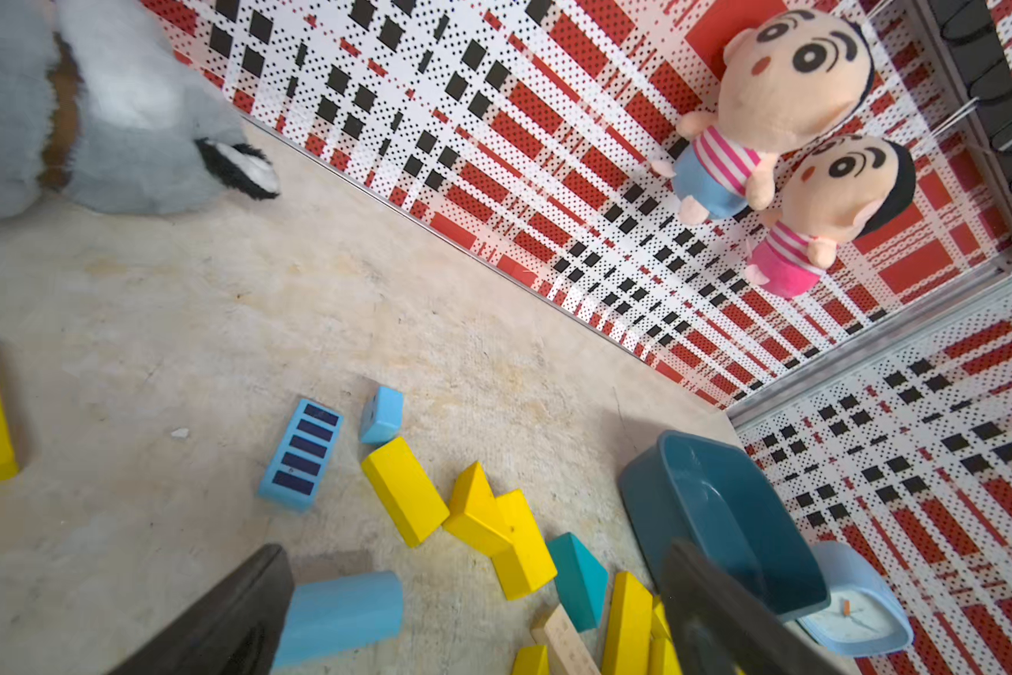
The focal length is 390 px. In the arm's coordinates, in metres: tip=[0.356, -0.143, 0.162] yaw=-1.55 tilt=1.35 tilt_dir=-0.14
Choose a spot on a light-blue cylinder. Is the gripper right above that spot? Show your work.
Light-blue cylinder: at (338, 615)
Spot straight below the gripper: (302, 664)
Gap right in the image ~ 0.009 m
Gap up in the image ~ 0.017 m
Image right, in the arm's axes = (cos(yaw), sin(yaw)) = (cos(-1.55), sin(-1.55)) = (0.021, -1.000)
Image up, in the arm's axes = (-sin(yaw), cos(yaw)) = (1.000, 0.021)
Move = gap right * image right + gap up * image up = 0.009 * (0.021, -1.000) + 0.017 * (1.000, 0.021) = (0.017, -0.009) m
New position = tip + move = (0.356, -0.143) + (0.017, -0.009) = (0.373, -0.152) m
Distance to move = sqrt(0.017**2 + (-0.009)**2) = 0.019 m
Lined up (within 0.02 m)? 0.019 < 0.02, so yes
